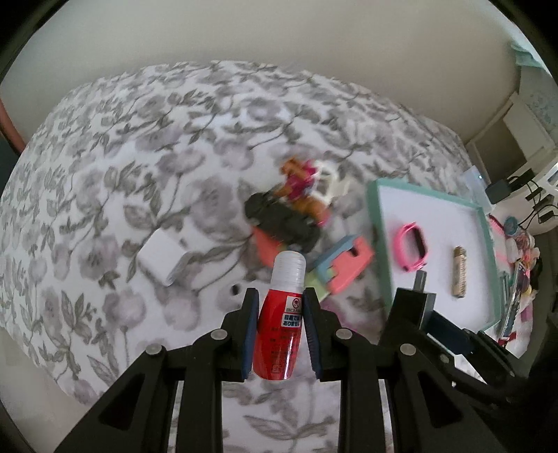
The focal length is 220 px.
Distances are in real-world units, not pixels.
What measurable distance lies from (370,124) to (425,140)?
15.8 cm

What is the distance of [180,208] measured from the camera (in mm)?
232

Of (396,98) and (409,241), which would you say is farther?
(396,98)

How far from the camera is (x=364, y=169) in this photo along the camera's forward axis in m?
0.288

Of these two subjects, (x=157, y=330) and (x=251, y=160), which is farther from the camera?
(x=251, y=160)

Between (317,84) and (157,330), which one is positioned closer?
(157,330)

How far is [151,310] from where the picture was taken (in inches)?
7.51

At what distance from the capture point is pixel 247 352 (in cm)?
7.9

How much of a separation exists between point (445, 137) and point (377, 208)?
1.375 ft

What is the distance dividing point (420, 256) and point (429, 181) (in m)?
0.170

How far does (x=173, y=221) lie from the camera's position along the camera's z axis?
22.6 cm

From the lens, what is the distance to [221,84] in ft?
1.052

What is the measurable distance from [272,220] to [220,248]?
0.228ft

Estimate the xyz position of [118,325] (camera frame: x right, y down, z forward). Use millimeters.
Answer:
(-179, 96, 177)

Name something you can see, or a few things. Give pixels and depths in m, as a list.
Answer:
- white box (164, 260): 0.187 m
- floral cloth (122, 156): 0.241 m
- red bottle (279, 320): 0.108 m

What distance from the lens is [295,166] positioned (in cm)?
20.6

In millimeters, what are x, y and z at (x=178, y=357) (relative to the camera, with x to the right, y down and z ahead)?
(-40, 48, 71)

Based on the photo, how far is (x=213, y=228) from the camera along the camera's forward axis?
9.07 inches
